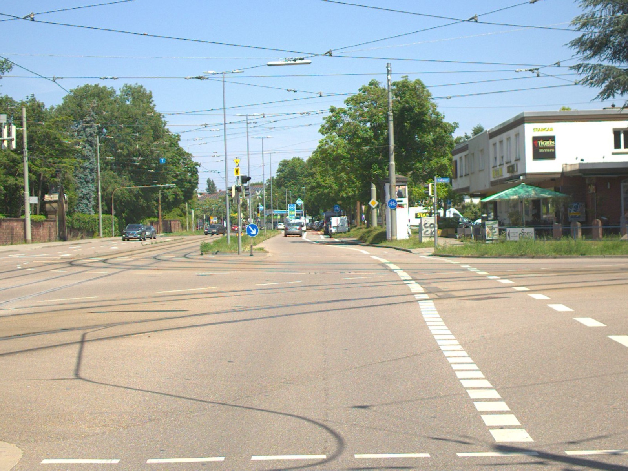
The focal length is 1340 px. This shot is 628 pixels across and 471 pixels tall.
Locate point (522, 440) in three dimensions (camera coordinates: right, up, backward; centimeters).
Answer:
(142, -138, -916)

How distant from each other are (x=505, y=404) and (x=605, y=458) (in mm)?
2389

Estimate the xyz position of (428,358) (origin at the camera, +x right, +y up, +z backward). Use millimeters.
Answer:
(1227, -1315, -14424)

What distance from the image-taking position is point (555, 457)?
338 inches

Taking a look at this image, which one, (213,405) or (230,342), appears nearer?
(213,405)

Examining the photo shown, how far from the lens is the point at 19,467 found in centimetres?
842

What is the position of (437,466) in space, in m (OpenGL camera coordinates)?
(0.76, -1.40, -8.23)

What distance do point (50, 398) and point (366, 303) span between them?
12.2 m

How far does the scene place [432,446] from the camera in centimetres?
892

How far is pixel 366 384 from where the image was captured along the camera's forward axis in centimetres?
1235

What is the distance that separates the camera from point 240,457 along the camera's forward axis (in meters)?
8.69

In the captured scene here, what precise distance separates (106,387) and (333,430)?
3262mm

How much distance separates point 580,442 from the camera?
899 centimetres

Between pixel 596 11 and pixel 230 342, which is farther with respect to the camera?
pixel 596 11

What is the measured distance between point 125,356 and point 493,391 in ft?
16.7

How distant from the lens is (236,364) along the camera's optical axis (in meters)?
14.0

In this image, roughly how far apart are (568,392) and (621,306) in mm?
10378

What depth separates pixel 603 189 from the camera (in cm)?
7134

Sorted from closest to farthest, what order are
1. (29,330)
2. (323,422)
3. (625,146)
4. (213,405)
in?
(323,422)
(213,405)
(29,330)
(625,146)

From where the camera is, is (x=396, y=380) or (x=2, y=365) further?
(x=2, y=365)

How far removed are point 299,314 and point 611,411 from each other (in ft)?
36.6

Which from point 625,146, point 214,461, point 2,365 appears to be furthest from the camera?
point 625,146

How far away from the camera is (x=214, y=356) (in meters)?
15.0
